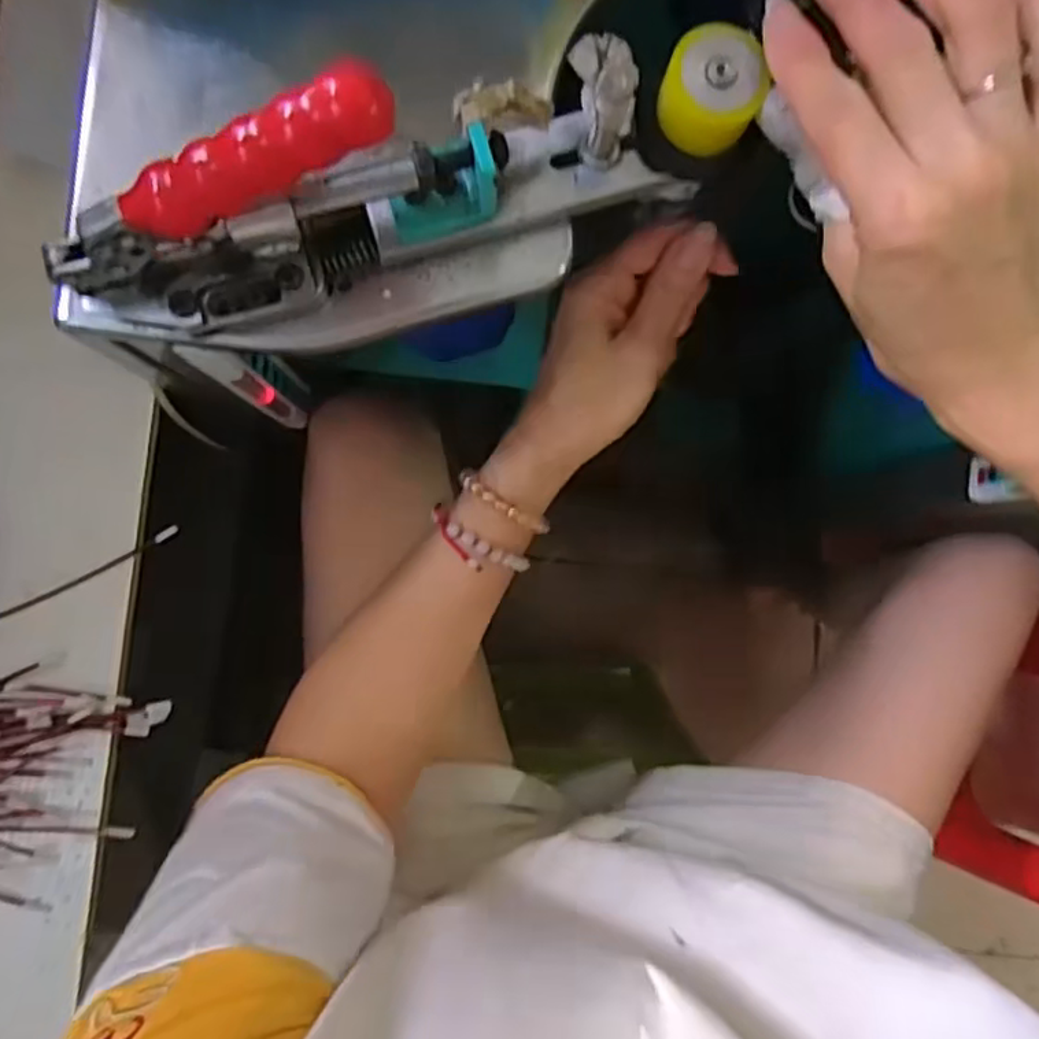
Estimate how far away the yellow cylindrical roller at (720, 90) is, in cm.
27.2
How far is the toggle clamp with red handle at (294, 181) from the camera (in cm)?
25.0
